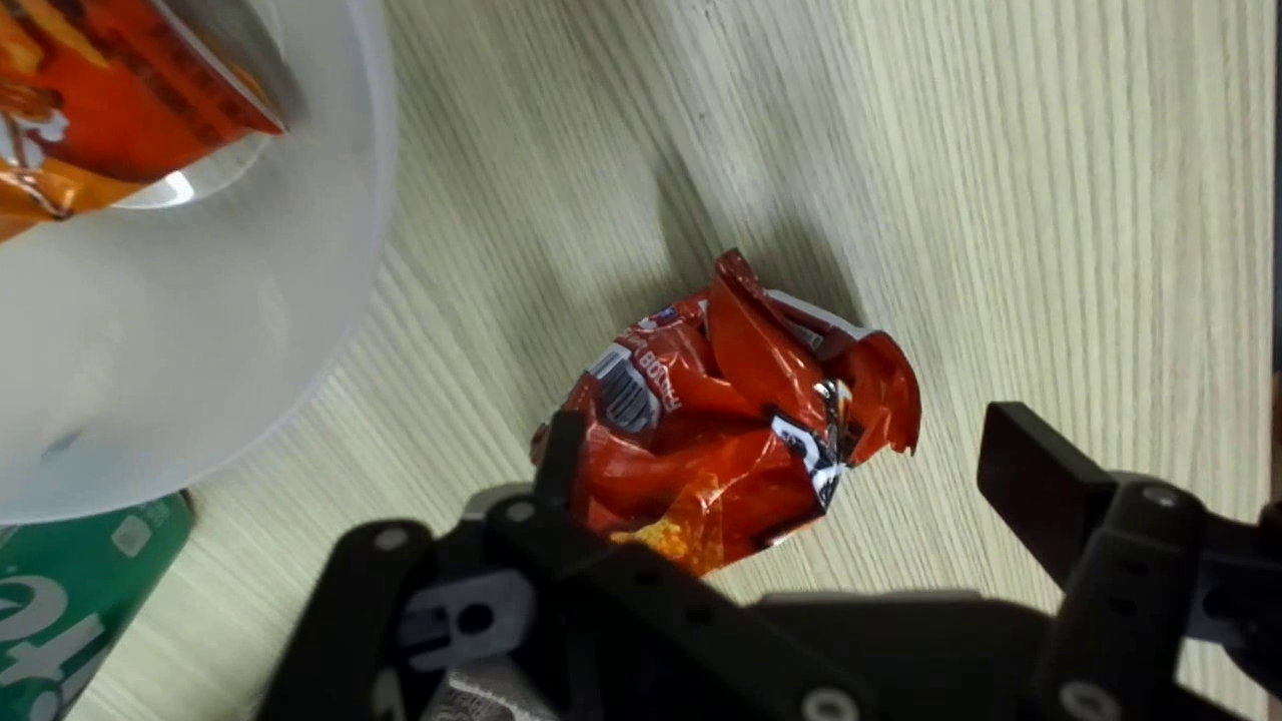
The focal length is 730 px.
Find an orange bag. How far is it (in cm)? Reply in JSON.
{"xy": [132, 125], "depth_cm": 18.2}
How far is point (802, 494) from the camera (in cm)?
21.5
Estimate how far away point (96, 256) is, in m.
0.225
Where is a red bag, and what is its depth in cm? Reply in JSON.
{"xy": [726, 421], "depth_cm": 22.6}
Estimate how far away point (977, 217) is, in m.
0.250
